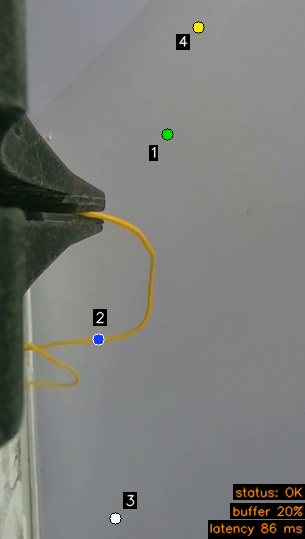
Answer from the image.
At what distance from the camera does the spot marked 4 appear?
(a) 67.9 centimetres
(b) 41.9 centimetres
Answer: (a)
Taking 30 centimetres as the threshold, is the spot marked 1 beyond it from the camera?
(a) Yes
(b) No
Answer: (a)
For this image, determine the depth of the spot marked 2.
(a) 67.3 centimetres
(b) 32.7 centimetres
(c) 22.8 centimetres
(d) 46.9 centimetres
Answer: (a)
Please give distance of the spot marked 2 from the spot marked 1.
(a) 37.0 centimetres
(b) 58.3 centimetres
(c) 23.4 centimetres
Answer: (a)
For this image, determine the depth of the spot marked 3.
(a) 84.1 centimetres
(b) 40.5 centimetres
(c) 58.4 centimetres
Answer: (c)
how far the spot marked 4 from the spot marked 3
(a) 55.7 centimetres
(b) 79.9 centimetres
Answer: (b)
